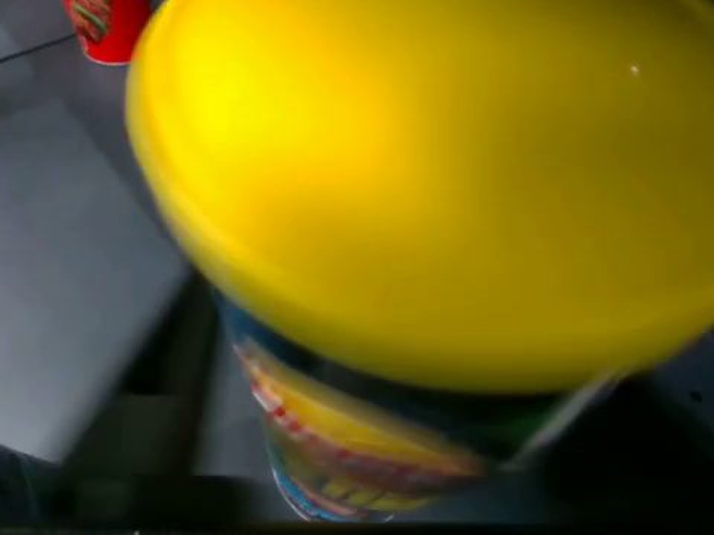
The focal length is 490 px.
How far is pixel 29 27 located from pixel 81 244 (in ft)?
0.801

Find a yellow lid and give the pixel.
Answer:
[470, 177]

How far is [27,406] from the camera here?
21.9 cm

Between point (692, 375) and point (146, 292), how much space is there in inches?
10.93

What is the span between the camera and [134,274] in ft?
0.871

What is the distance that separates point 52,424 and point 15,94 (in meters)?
0.255

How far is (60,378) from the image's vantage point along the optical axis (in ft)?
0.751

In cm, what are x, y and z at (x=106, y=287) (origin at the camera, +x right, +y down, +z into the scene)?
(-13.9, 1.1, 25.9)

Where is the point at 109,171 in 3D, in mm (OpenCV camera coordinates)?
(-162, -63, 305)

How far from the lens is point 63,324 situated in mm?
244

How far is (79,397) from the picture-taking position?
225mm

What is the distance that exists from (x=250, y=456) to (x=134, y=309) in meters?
0.102

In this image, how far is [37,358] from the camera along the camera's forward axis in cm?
23.2

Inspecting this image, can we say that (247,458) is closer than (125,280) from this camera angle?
Yes

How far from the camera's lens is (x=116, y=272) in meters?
0.265

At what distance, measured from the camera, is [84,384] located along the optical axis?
0.228 m
